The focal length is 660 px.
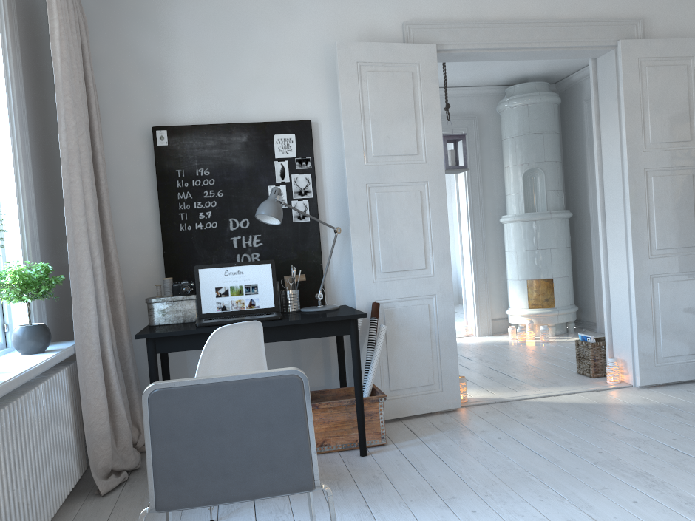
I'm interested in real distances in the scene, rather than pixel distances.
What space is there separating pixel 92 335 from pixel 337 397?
143 cm

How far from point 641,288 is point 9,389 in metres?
3.85

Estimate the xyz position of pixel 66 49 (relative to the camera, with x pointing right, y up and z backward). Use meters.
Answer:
(-1.32, 0.99, -3.11)

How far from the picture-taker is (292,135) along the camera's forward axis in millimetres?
4044

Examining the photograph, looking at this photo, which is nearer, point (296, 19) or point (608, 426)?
point (608, 426)

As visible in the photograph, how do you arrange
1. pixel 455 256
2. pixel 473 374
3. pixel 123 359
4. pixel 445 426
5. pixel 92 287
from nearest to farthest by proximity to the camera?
pixel 92 287 → pixel 123 359 → pixel 445 426 → pixel 473 374 → pixel 455 256

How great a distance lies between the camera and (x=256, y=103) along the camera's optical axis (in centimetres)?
406

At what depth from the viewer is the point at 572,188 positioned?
296 inches

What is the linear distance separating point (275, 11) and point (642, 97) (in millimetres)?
2489

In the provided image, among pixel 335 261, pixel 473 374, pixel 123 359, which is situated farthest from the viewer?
pixel 473 374

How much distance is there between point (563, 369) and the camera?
5254 mm

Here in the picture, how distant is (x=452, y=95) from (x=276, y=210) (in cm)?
446

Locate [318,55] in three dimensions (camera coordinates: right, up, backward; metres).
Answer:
(-0.18, 1.28, -4.13)

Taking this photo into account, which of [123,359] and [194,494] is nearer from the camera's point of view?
[194,494]

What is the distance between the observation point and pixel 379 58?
406 cm

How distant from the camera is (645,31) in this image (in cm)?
451

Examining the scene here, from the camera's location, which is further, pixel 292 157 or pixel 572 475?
pixel 292 157

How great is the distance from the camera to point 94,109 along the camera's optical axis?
361 centimetres

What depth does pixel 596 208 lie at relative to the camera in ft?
22.8

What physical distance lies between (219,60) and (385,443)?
2.47 metres

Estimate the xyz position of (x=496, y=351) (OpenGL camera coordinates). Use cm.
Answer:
(145, -89, -637)

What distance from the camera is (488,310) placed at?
24.5 feet

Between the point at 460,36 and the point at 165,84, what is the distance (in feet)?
6.16
